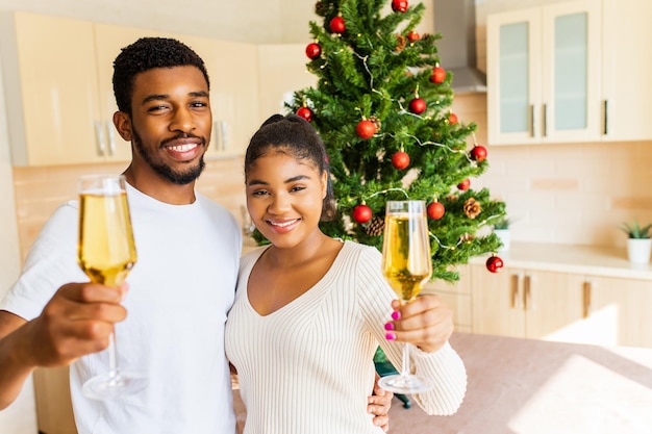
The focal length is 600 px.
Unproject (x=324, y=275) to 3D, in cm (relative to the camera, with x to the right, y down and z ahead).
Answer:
(0, 12, 127)

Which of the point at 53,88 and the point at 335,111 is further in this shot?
the point at 53,88

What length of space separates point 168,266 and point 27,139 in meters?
2.10

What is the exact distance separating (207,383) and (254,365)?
0.11 metres

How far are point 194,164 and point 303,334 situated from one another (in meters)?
0.45

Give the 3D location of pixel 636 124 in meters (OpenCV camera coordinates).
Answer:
(1.72, -0.51, 3.30)

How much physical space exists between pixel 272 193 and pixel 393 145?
2.14 ft

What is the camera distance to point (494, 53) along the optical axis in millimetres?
3660

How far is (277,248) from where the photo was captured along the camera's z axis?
139 centimetres

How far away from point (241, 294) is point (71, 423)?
2.30 meters

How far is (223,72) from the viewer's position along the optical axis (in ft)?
12.8

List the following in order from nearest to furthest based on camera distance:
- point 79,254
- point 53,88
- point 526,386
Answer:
1. point 79,254
2. point 526,386
3. point 53,88

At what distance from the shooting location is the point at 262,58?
4.18 meters

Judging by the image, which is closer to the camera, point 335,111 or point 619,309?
point 335,111

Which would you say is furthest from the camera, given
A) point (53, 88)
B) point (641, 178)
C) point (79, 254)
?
point (641, 178)

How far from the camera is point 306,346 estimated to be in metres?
1.18

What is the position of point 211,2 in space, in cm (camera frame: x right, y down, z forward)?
(-86, -162, 449)

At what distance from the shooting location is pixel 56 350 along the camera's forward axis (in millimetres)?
774

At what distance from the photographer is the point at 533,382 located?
175 centimetres

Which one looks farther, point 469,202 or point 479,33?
point 479,33

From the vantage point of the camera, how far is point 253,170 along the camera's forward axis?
128cm

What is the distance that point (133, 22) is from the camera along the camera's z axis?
12.9ft

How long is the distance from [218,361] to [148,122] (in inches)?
21.1
